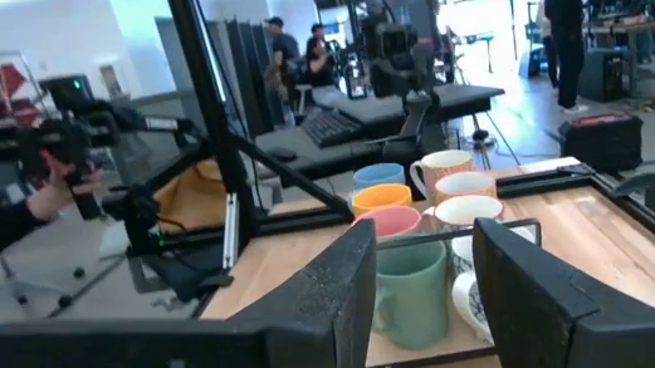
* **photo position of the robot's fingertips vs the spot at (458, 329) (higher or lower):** higher
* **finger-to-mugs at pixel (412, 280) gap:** 30.4cm
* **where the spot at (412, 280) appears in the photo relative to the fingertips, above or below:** below
